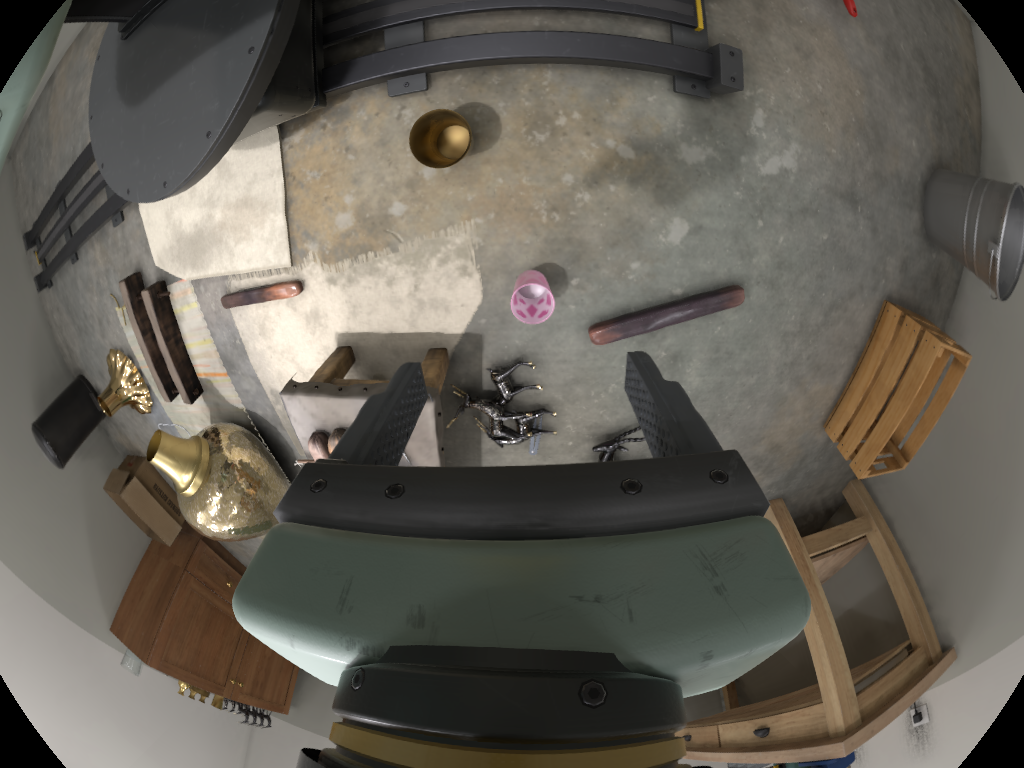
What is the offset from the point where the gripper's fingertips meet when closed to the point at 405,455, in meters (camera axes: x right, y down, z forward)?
(-0.169, 0.114, 0.356)

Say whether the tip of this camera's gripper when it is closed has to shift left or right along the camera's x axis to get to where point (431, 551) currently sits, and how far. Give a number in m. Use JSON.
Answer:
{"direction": "left", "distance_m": 0.020}

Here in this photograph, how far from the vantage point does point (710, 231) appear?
1.588 feet

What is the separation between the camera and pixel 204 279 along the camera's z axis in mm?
537

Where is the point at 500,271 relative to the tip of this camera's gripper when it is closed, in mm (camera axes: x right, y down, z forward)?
(-24, -175, 384)

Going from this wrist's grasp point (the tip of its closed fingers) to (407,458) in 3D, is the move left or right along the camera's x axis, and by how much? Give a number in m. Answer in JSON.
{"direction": "left", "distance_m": 0.167}

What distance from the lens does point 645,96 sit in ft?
1.214

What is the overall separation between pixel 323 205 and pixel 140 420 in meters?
1.262

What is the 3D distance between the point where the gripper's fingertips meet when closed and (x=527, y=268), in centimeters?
42.0

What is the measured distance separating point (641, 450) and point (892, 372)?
2.216 feet

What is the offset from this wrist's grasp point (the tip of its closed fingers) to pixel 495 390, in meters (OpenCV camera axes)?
(-0.037, 0.017, 0.522)

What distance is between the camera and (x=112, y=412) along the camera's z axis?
0.609 meters

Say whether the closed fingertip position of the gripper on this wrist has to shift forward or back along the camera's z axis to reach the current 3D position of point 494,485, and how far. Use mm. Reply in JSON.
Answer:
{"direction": "back", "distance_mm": 91}

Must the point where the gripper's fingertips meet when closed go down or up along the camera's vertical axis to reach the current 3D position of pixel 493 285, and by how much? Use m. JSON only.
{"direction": "up", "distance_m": 0.156}

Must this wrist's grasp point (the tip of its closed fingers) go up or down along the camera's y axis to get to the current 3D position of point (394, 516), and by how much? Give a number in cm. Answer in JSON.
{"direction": "down", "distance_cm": 3.1}

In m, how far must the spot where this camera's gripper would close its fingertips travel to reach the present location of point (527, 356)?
0.478

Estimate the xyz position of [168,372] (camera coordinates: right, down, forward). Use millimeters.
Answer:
(-949, -32, 653)

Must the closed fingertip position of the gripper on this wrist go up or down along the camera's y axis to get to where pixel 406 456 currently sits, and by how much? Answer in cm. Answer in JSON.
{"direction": "down", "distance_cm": 11.6}
